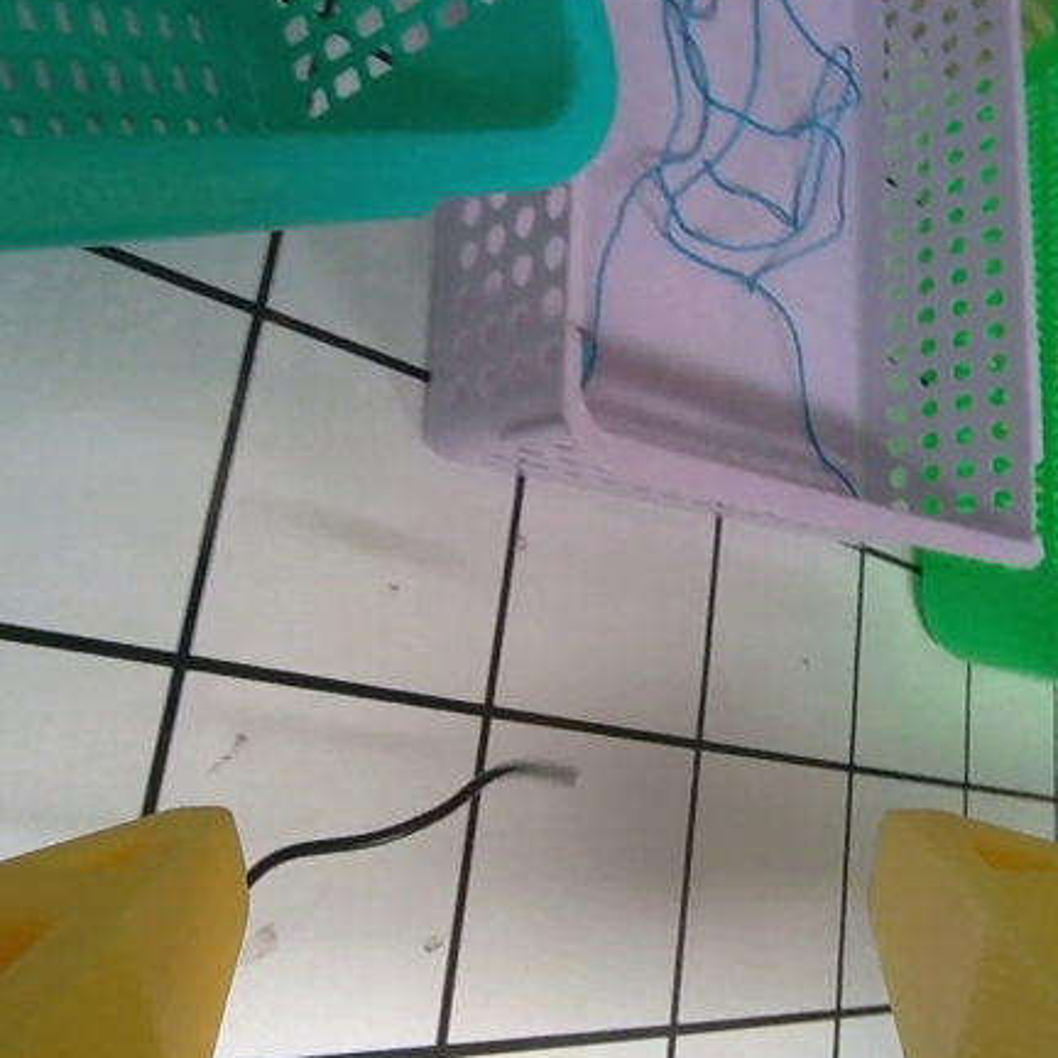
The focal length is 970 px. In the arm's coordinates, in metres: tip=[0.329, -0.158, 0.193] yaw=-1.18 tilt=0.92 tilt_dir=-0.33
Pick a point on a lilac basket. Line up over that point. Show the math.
Lilac basket: at (503, 324)
Spot straight below the gripper: (56, 746)
Gap right in the picture ≈ 0.094 m
Gap up in the picture ≈ 0.114 m
Picture right, in the arm's axes = (cos(yaw), sin(yaw)) = (cos(-1.18), sin(-1.18)) = (0.381, -0.925)
Picture up, in the arm's axes = (-sin(yaw), cos(yaw)) = (0.925, 0.381)
Move = gap right × picture right + gap up × picture up = 0.094 × (0.381, -0.925) + 0.114 × (0.925, 0.381) = (0.141, -0.044) m
Goal = tip + move = (0.329, -0.158) + (0.141, -0.044) = (0.470, -0.202) m
Length of the move = √(0.141² + (-0.044)²) = 0.148 m
Already lined up (within 0.02 m)? 0.148 ≥ 0.02, so no
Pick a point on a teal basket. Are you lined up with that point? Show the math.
Teal basket: at (135, 153)
Spot straight below the gripper: (56, 746)
Gap right in the picture ≈ -0.022 m (as if seen from straight overhead; perspective puts the point's pixel right of the landing spot)
Gap up in the picture ≈ 0.099 m
Picture right, in the arm's axes = (cos(yaw), sin(yaw)) = (cos(-1.18), sin(-1.18)) = (0.381, -0.925)
Picture up, in the arm's axes = (-sin(yaw), cos(yaw)) = (0.925, 0.381)
Move = gap right × picture right + gap up × picture up = -0.022 × (0.381, -0.925) + 0.099 × (0.925, 0.381) = (0.083, 0.058) m
Goal = tip + move = (0.329, -0.158) + (0.083, 0.058) = (0.412, -0.100) m
Length of the move = √(0.083² + 0.058²) = 0.101 m
Lined up (within 0.02 m)? 0.101 ≥ 0.02, so no
